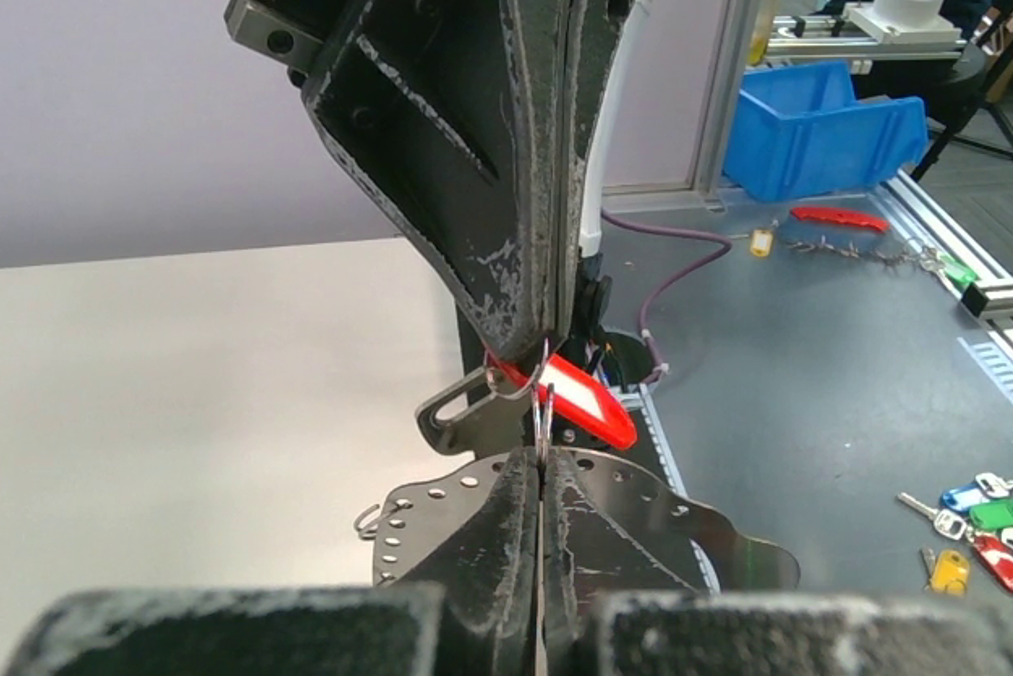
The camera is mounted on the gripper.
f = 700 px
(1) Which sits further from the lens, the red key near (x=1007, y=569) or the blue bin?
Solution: Farther: the blue bin
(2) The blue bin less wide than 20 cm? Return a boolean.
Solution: false
